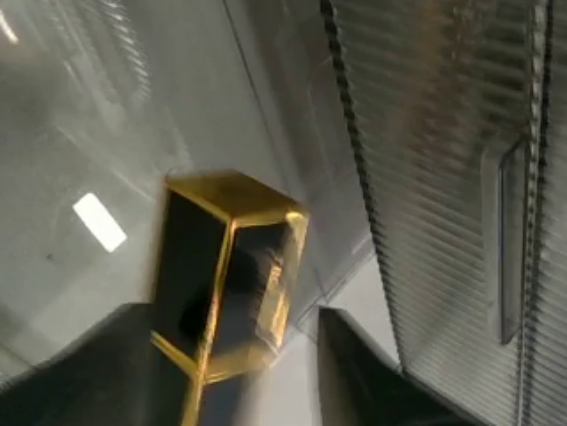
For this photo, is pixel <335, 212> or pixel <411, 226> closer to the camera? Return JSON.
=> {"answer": "pixel <411, 226>"}
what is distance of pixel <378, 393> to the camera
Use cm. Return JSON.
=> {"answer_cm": 9.3}
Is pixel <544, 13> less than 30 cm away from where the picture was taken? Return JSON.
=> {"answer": true}
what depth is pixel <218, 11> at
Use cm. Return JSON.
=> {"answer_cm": 21.0}
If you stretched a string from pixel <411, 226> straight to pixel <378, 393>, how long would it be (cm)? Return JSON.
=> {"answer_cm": 10.5}
